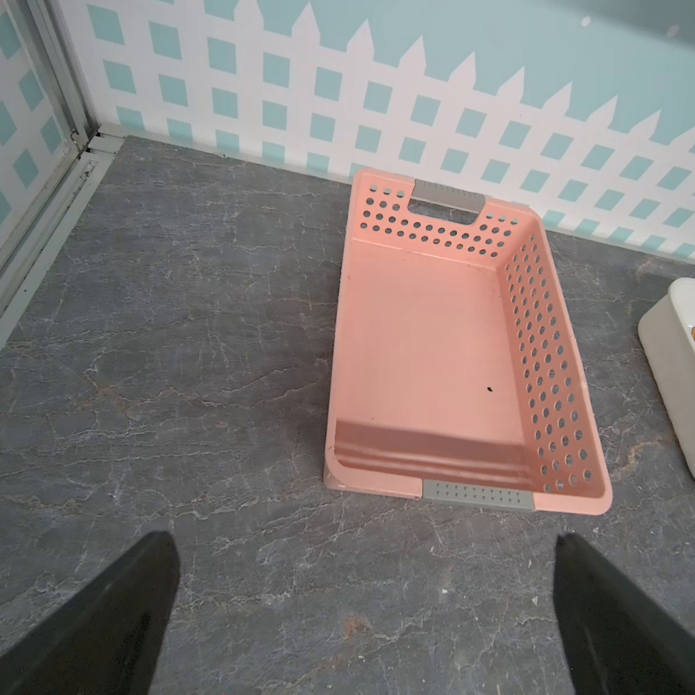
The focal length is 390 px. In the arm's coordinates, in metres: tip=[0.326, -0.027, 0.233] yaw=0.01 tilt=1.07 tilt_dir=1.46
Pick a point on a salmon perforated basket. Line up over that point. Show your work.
Salmon perforated basket: pixel (461, 418)
Going straight down, the gripper lands at: (290, 594)
Gap right in the image ≈ 0.150 m
Gap up in the image ≈ 0.135 m
Image right, in the arm's axes = (cos(yaw), sin(yaw)) = (cos(0.01), sin(0.01)) = (1.000, 0.010)
Image up, in the arm's axes = (-sin(yaw), cos(yaw)) = (-0.010, 1.000)
Move = gap right × image right + gap up × image up = 0.150 × (1.000, 0.010) + 0.135 × (-0.010, 1.000) = (0.149, 0.137) m
Goal = tip + move = (0.326, -0.027) + (0.149, 0.137) = (0.475, 0.110) m
Distance to move = √(0.149² + 0.137²) = 0.202 m
Lined up to begin with (within 0.02 m)? 0.202 ≥ 0.02, so no
